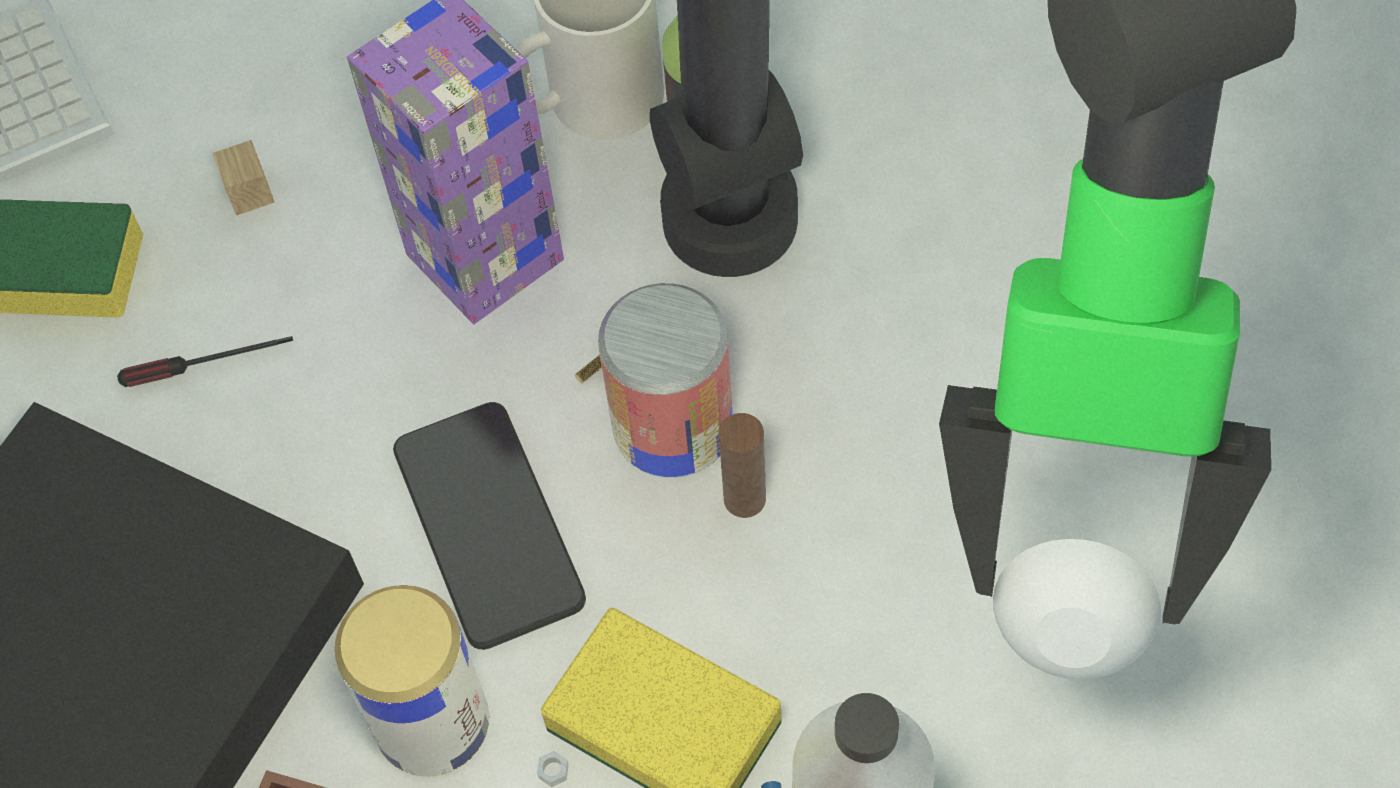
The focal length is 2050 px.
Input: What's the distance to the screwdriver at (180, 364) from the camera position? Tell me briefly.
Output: Roughly 1.29 meters.
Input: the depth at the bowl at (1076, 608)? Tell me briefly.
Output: Depth: 0.96 meters.
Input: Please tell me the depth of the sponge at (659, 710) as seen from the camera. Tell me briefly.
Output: It's about 1.14 meters away.
